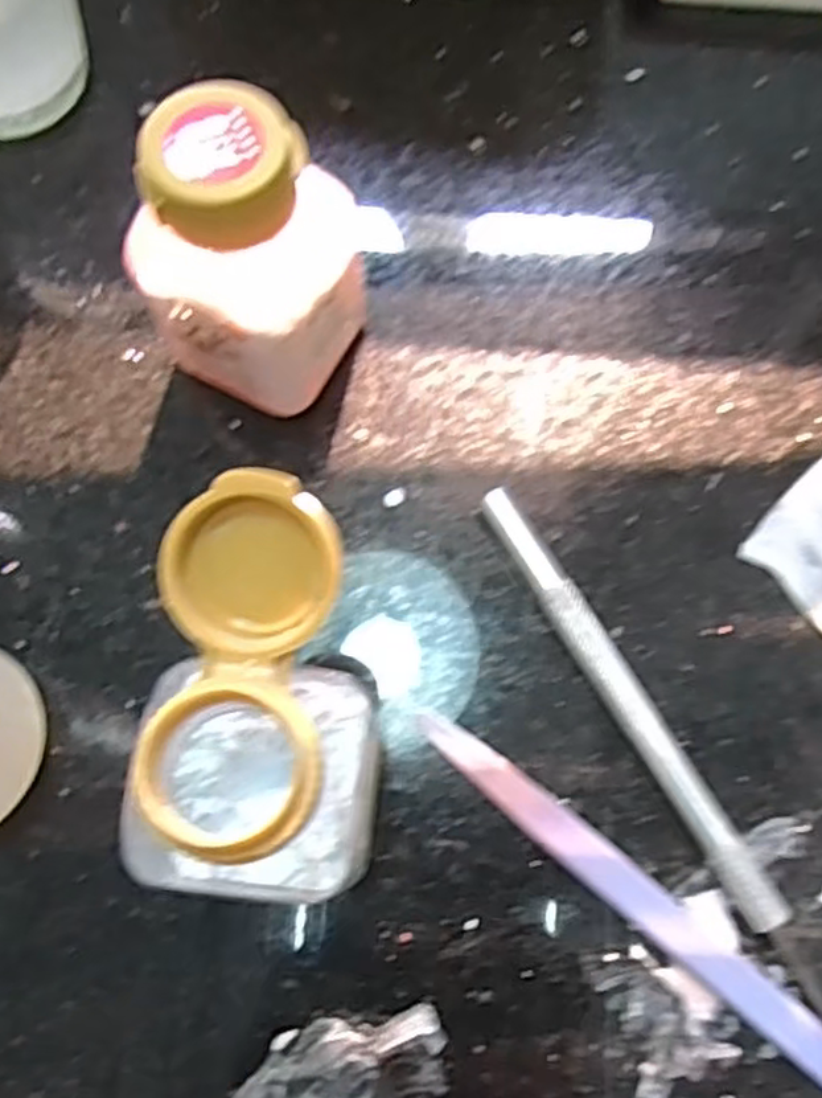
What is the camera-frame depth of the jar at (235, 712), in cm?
17.3
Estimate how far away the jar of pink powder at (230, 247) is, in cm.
20.4
